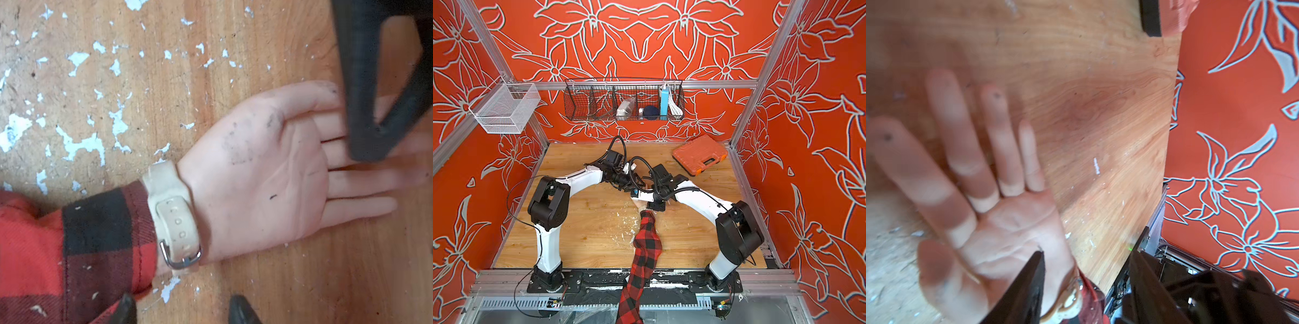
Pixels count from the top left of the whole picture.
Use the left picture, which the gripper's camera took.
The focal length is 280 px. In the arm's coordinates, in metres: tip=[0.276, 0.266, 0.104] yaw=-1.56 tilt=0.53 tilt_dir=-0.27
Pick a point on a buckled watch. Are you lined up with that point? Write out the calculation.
Buckled watch: at (175, 213)
Going straight down, the gripper lands at: (170, 270)
Gap right in the picture: about 0.002 m
Gap up in the picture: about 0.026 m
Picture right, in the arm's axes = (cos(yaw), sin(yaw)) = (cos(-1.56), sin(-1.56)) = (0.011, -1.000)
Picture up, in the arm's axes = (-sin(yaw), cos(yaw)) = (1.000, 0.011)
Move = gap right * picture right + gap up * picture up = 0.002 * (0.011, -1.000) + 0.026 * (1.000, 0.011) = (0.026, -0.002) m
Target = tip + move = (0.276, 0.266) + (0.026, -0.002) = (0.302, 0.264) m
Length of the move = sqrt(0.026^2 + (-0.002)^2) = 0.026 m
Lined up (within 0.02 m)? 0.026 >= 0.02, so no
